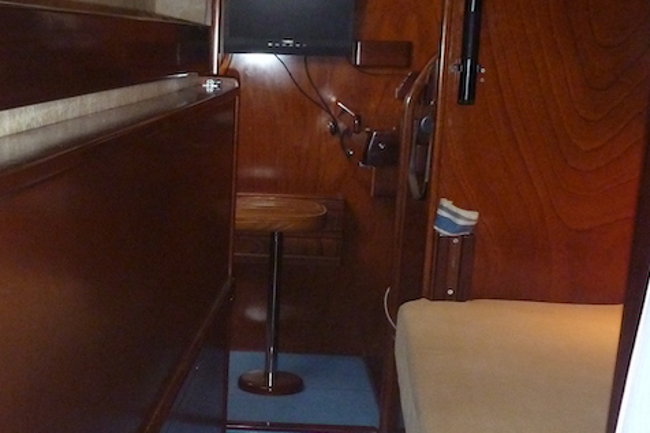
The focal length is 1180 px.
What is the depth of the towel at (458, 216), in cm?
270.8
